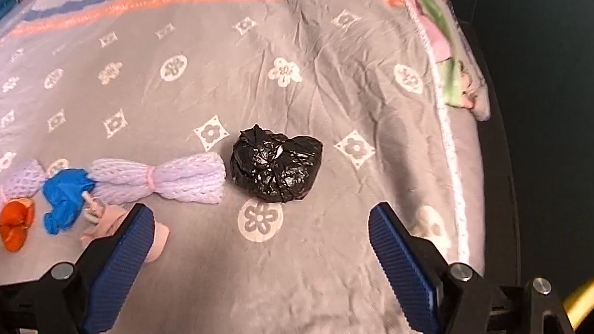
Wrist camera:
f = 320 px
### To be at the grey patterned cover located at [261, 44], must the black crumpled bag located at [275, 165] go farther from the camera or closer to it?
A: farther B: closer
A: farther

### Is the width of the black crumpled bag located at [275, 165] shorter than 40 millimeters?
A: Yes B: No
B: No

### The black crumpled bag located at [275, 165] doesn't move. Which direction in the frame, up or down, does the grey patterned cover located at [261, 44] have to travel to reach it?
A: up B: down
B: down

